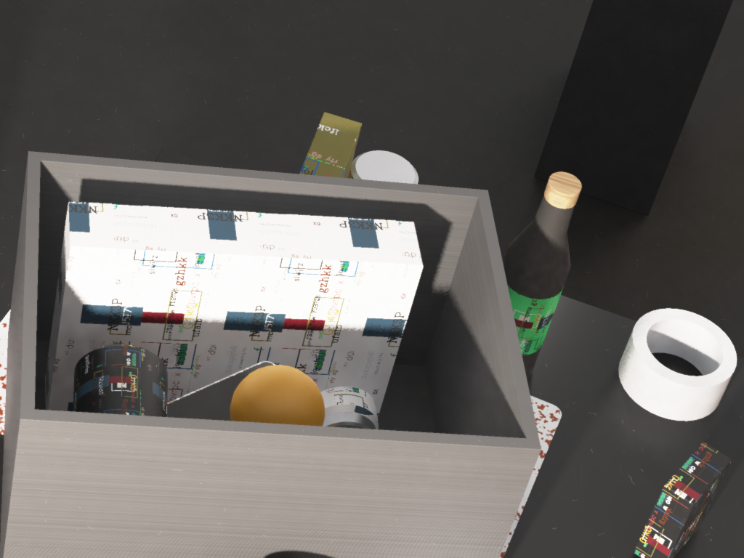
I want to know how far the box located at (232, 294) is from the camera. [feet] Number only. 5.6
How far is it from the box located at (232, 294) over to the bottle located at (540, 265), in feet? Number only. 1.0
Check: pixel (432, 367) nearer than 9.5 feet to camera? Yes.
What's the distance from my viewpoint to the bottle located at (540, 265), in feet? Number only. 6.1
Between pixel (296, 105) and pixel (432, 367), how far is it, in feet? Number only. 5.4
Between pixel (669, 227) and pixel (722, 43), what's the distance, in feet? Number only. 1.9
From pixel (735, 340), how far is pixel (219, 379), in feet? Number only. 5.5
